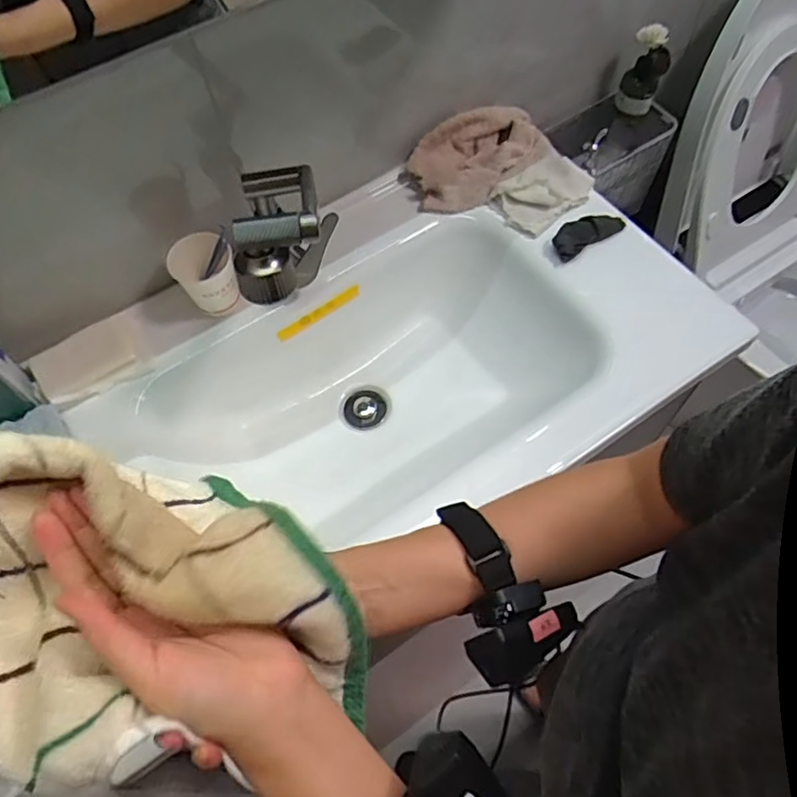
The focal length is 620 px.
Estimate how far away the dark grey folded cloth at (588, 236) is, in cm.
78.6
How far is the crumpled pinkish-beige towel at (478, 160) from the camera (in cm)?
84.1
